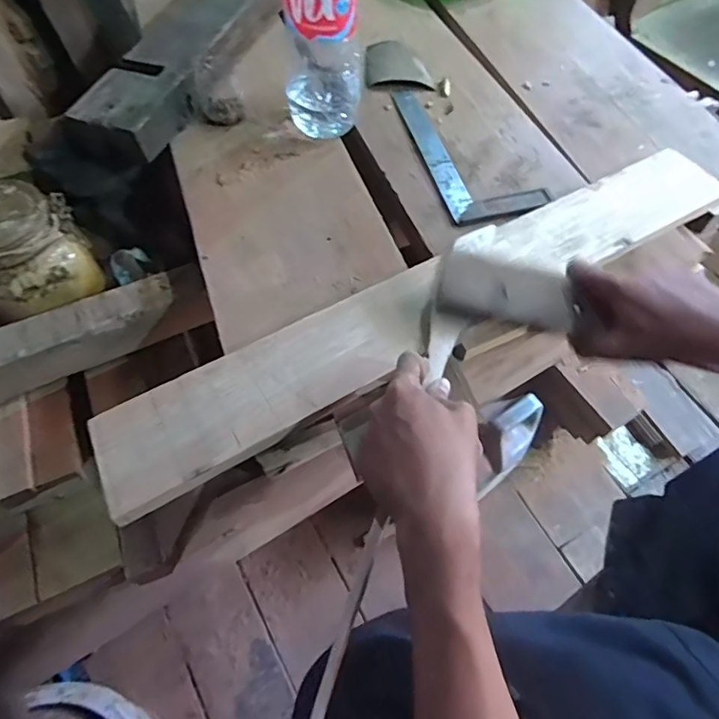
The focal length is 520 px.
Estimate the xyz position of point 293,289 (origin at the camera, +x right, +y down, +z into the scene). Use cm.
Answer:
(-6.2, -6.8, 49.8)

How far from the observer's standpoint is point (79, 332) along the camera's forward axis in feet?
1.726

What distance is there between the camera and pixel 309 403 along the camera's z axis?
42.9cm

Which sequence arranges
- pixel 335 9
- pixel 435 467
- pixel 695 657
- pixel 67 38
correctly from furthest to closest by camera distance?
pixel 67 38
pixel 335 9
pixel 695 657
pixel 435 467

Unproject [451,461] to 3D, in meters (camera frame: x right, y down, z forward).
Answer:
(0.059, 0.064, 0.333)

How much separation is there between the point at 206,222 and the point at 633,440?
1.007 metres

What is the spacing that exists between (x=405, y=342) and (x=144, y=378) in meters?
0.308

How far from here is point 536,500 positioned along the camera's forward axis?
3.521 ft

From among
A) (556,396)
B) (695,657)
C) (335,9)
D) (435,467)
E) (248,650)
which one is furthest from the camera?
(556,396)

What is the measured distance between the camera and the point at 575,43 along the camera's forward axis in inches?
27.67

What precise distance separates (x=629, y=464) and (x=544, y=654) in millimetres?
850

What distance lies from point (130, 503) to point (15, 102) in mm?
791

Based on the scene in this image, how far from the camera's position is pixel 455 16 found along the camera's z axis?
0.750 meters

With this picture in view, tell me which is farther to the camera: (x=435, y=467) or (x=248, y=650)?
(x=248, y=650)

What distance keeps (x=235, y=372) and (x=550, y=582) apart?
837 millimetres

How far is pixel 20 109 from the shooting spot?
0.858 meters

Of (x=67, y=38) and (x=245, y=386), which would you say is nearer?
(x=245, y=386)

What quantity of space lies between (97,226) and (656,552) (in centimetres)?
72.9

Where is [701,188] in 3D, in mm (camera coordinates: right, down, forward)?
(363, -182, 516)

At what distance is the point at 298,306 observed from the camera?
0.485 metres

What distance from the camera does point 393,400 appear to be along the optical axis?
362mm

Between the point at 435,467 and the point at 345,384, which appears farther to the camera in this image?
the point at 345,384

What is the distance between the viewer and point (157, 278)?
1.830ft
